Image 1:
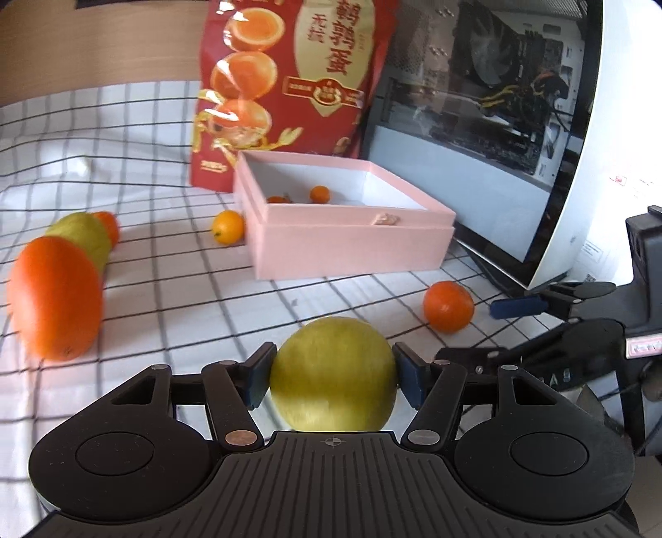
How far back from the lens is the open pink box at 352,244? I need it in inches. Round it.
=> 11 inches.
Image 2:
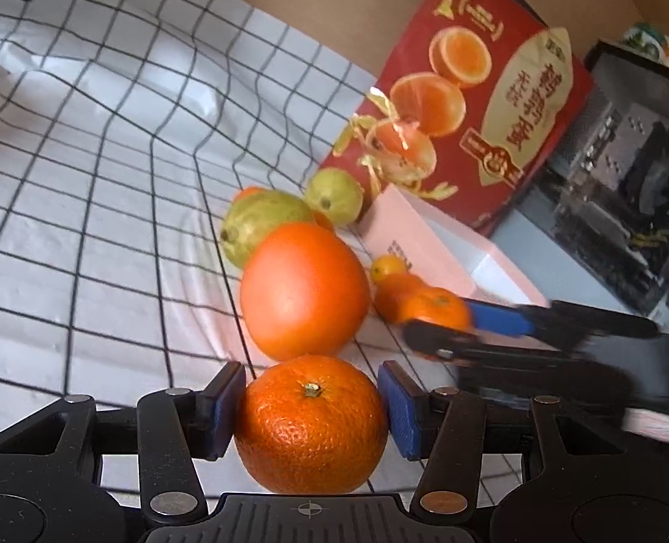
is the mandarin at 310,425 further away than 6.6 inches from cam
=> No.
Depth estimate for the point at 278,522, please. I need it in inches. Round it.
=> 2 inches.
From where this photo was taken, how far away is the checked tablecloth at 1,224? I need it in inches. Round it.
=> 8 inches.
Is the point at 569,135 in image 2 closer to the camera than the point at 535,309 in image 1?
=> No.
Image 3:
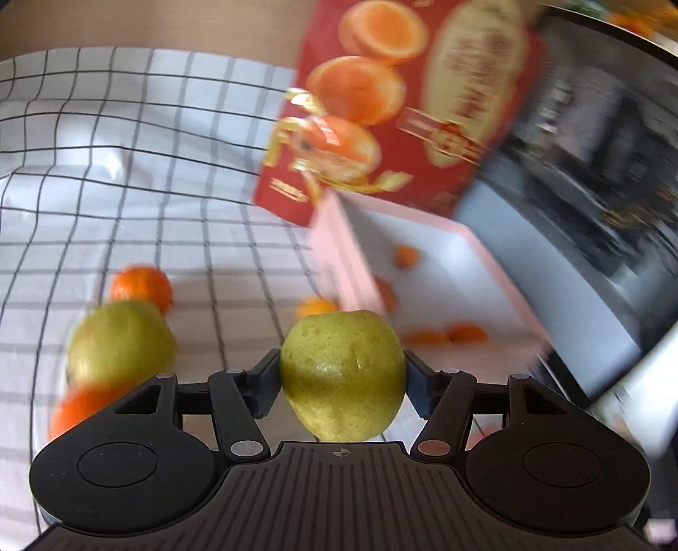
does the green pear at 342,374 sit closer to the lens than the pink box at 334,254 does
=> Yes.
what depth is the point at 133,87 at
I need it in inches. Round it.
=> 10 inches.
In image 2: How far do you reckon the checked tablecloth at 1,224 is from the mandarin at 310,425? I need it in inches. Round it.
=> 8 inches.
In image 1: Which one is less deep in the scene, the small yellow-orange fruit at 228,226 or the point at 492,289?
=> The small yellow-orange fruit at 228,226.
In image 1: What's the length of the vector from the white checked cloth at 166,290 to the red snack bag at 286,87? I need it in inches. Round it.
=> 12 inches.
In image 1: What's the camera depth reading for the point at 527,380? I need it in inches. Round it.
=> 3 inches.
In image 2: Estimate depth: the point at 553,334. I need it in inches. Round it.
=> 9 inches.
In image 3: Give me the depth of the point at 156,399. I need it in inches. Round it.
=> 3 inches.
